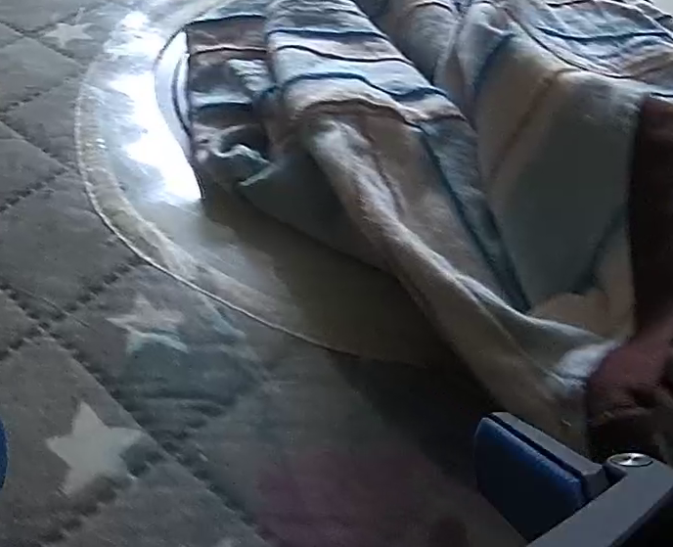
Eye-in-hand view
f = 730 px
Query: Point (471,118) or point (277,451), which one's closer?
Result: point (277,451)
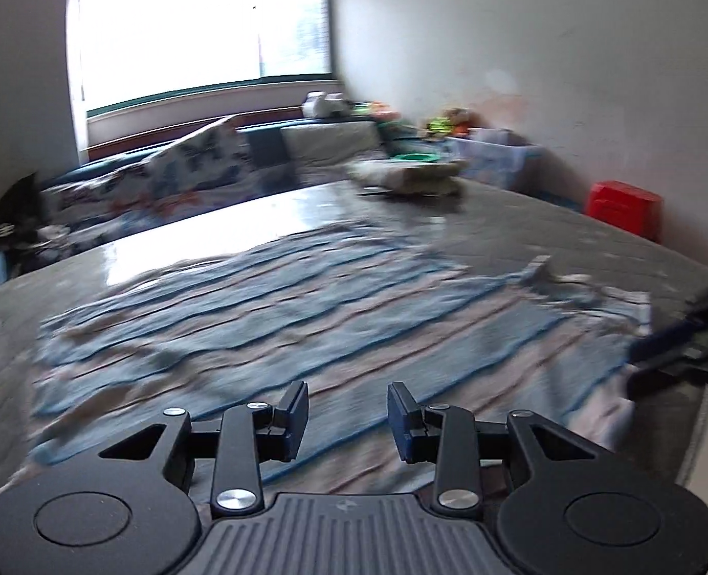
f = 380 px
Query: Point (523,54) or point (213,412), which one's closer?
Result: point (213,412)
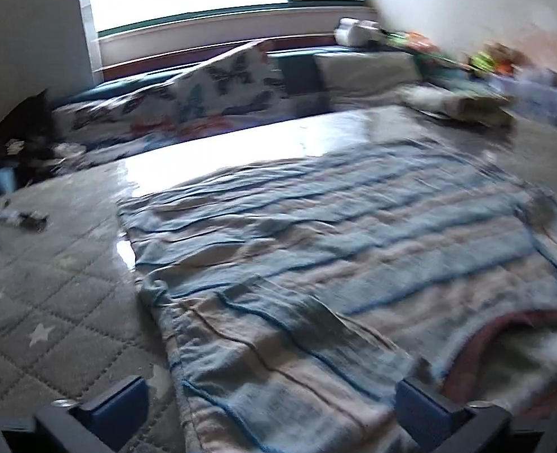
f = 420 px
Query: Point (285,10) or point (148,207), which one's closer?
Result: point (148,207)
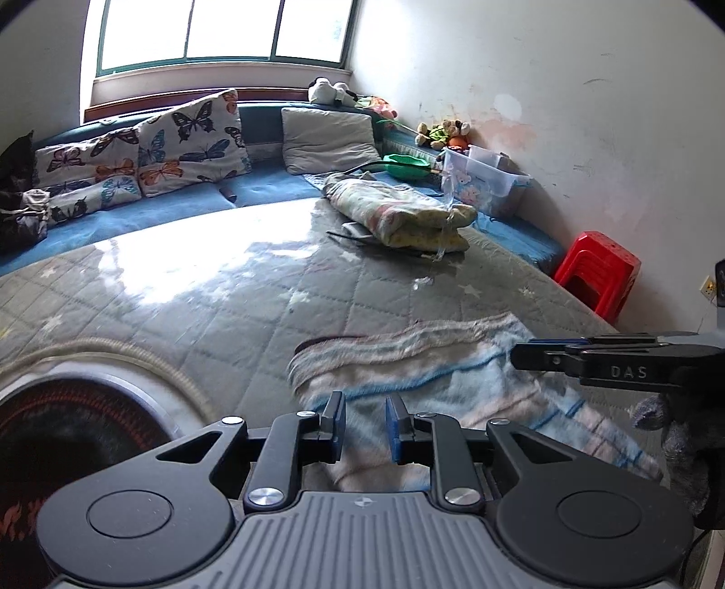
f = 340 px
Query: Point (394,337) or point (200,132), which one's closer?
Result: point (394,337)
